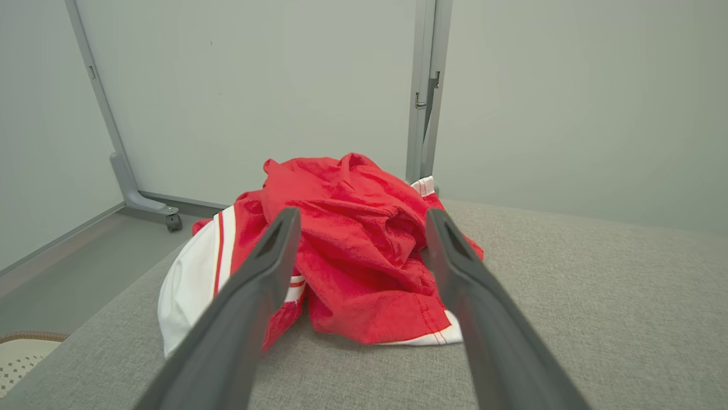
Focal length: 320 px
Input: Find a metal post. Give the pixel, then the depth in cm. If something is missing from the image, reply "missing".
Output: <421, 85>, 62.2 cm
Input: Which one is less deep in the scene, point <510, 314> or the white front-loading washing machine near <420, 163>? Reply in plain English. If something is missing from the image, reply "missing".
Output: missing
